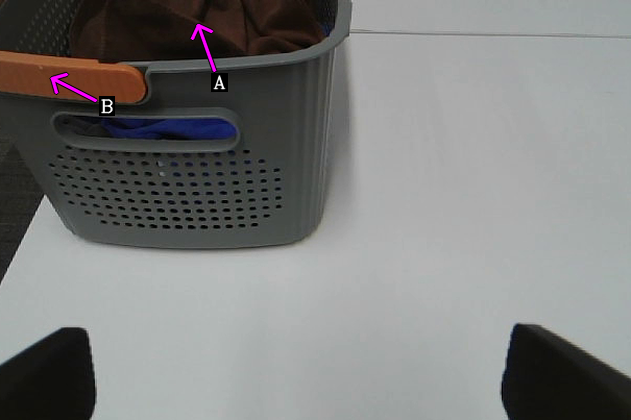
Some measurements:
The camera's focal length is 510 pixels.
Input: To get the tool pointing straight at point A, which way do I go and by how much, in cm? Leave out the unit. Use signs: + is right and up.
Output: (-8.0, 7.7)
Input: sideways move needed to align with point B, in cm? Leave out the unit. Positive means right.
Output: -14.1
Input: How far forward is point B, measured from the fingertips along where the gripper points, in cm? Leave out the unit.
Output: 21.5
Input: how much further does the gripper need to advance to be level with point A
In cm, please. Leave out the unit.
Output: 37.1
